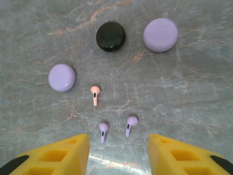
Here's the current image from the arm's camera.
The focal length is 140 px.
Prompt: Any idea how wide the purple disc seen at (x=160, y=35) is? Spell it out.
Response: forty-eight millimetres

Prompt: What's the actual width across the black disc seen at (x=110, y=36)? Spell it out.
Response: forty-eight millimetres

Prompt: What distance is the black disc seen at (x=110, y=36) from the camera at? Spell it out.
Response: two hundred twenty-four millimetres

